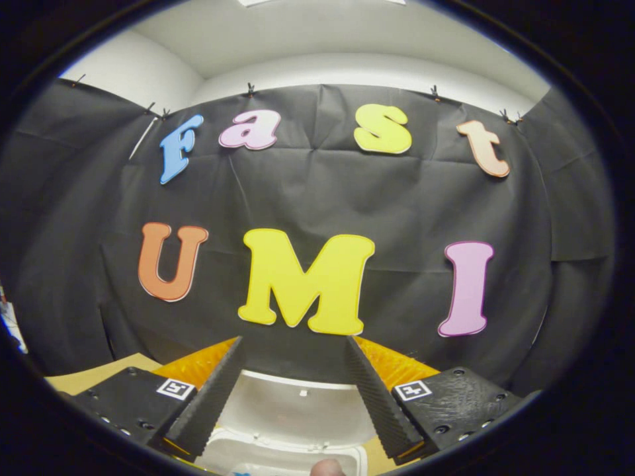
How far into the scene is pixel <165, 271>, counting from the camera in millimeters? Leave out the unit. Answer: 577
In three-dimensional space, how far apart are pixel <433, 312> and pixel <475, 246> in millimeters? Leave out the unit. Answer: 235
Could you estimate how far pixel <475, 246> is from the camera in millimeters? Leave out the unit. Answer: 470
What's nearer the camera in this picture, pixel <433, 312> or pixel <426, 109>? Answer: pixel <433, 312>
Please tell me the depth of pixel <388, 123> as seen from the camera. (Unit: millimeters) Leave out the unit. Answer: 577
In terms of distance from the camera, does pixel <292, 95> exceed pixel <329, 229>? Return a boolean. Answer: true
